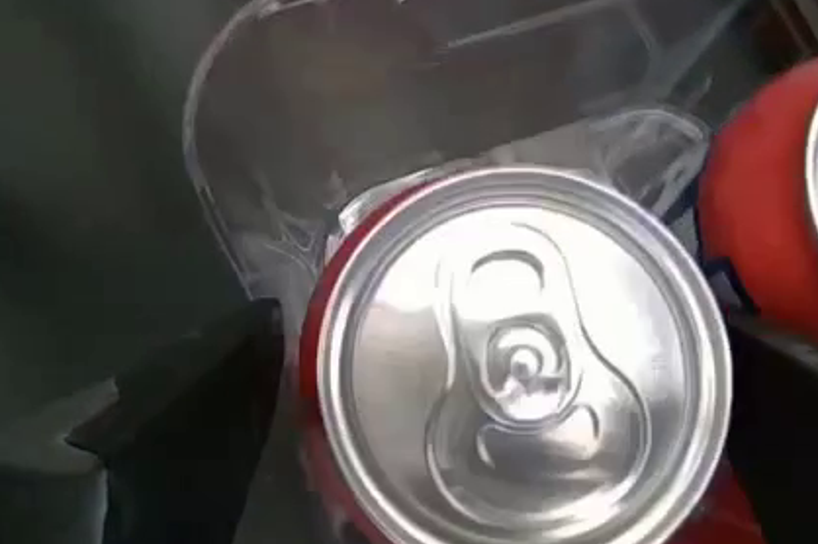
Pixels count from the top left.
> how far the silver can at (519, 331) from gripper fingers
0.026 meters
